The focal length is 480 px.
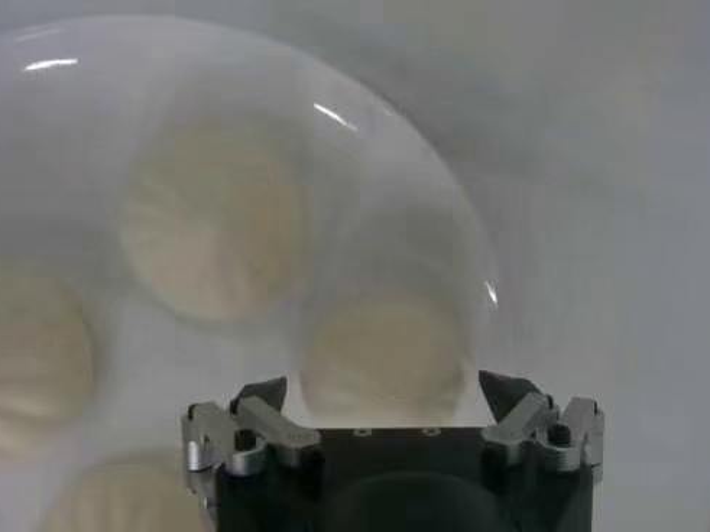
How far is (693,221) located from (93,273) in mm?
332

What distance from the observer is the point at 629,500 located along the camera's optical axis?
0.29 metres

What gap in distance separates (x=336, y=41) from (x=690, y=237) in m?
0.24

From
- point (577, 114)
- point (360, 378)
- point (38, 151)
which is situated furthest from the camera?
point (577, 114)

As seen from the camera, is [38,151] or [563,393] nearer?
[38,151]

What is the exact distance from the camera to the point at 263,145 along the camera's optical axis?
0.21 meters

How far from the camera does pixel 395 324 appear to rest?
23.7cm

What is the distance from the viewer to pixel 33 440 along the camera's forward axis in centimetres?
20.5

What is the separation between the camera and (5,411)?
0.20 metres

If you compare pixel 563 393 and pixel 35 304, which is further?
pixel 563 393

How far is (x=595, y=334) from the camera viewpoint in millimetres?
275

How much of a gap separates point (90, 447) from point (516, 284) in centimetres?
22.4

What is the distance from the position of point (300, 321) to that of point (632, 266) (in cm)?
19.9

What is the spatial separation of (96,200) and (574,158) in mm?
243

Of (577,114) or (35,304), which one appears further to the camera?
(577,114)

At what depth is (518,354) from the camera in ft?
0.86

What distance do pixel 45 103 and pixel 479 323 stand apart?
8.34 inches

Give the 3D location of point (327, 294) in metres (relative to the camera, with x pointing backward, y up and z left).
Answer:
(-0.233, -0.014, 0.013)

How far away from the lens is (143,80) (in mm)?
196

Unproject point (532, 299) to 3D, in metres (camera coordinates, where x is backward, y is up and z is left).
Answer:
(-0.263, -0.019, -0.099)

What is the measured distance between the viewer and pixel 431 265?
0.23m

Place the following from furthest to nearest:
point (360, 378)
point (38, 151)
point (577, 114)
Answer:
point (577, 114)
point (360, 378)
point (38, 151)

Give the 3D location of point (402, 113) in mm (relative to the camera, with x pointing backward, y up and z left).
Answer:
(-240, 76, -24)
